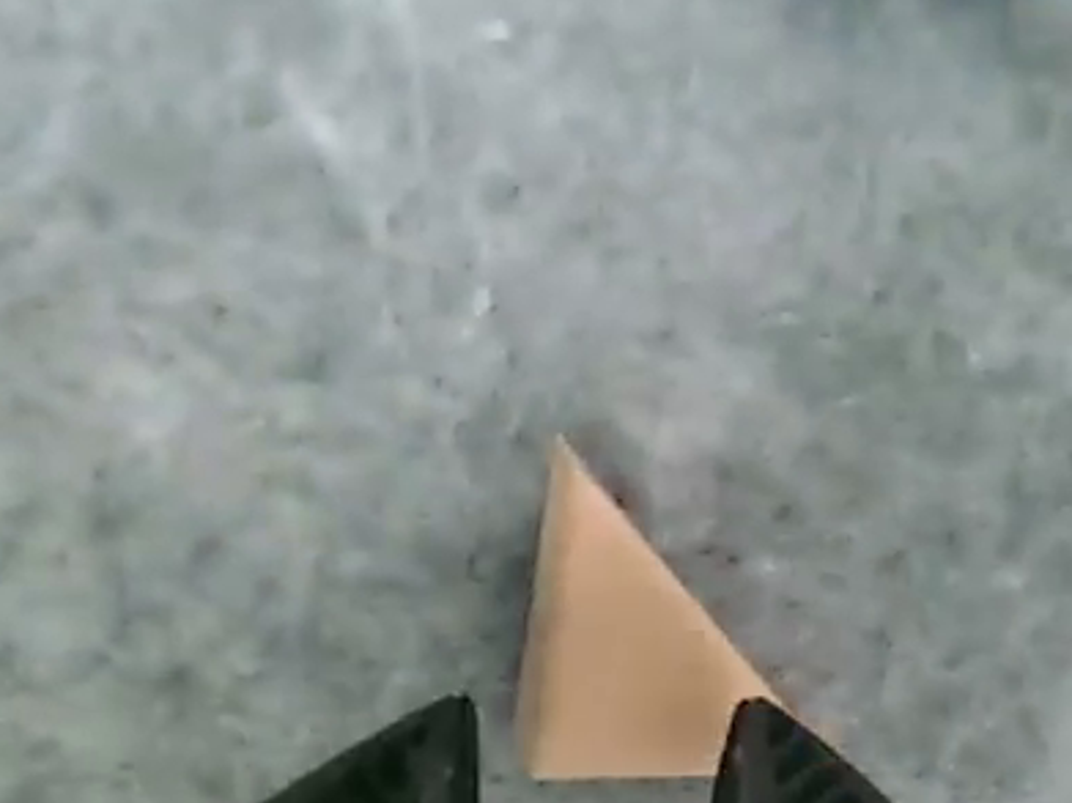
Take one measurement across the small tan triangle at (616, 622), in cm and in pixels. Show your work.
Physical size ~ 2.1 cm
Edge pixels: (518, 703), (673, 576)
Size in pixels = sqrt((673 - 518)**2 + (703 - 576)**2) = 200 px
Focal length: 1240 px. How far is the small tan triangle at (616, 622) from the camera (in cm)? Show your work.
Depth = focal length * physical size / size in pixels = 1240 * 2.1 / 200 = 13.0 cm
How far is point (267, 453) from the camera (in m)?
0.12
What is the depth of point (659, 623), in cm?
12.6
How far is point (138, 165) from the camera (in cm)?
10.9
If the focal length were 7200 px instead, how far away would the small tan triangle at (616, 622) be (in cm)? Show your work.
Depth = focal length * physical size / size in pixels = 7200 * 2.1 / 200 = 75.6 cm
